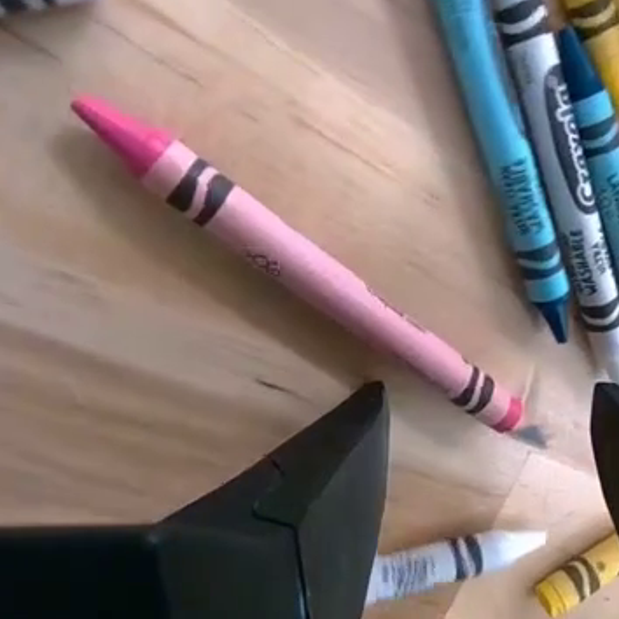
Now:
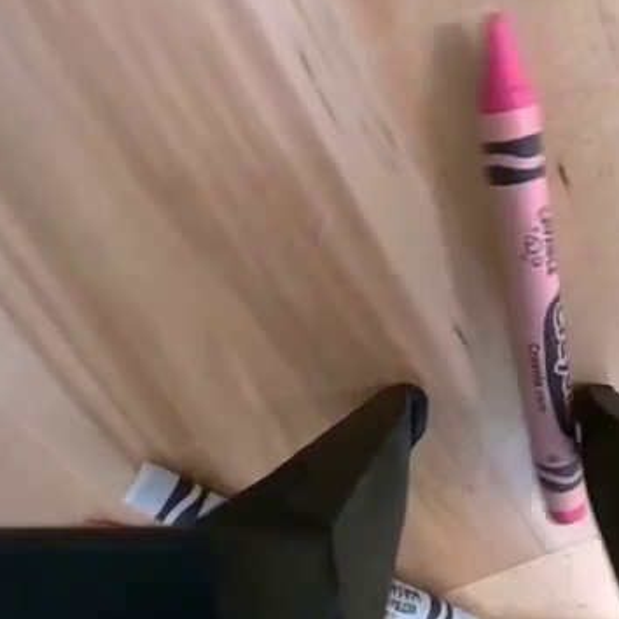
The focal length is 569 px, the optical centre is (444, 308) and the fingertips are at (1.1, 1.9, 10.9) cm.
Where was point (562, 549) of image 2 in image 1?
[528, 456]
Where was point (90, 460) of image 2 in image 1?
out of view
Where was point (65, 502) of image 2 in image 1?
out of view
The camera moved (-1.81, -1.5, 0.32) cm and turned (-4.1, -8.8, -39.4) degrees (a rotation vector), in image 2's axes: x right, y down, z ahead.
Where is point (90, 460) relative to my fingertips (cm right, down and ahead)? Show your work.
Match in image 1: out of view, so can't triangulate
Estimated depth ≈ 11.1 cm
Right of the camera = (x - centre x) · depth / focal length = (90 - 444) · 11.1 / 569 = -6.9 cm
Down from the camera = (y - centre y) · depth / focal length = (460 - 308) · 11.1 / 569 = 3.0 cm
From the fingertips = (right, down, depth) - fingertips = (-6.9, 3.0, 11.1) - (1.1, 1.9, 10.9) = (-8.0, 1.1, 0.2) cm
Would closing now pinch that exact spot? no
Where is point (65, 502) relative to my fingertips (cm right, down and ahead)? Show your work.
Match in image 1: out of view, so can't triangulate
Estimated depth ≈ 11.5 cm
Right of the camera ≈ -7.8 cm
Down from the camera ≈ 4.0 cm
From the fingertips = (right, down, depth) - fingertips = (-7.8, 4.0, 11.5) - (1.1, 1.9, 10.9) = (-8.9, 2.1, 0.6) cm
Would closing now pinch that exact spot? no
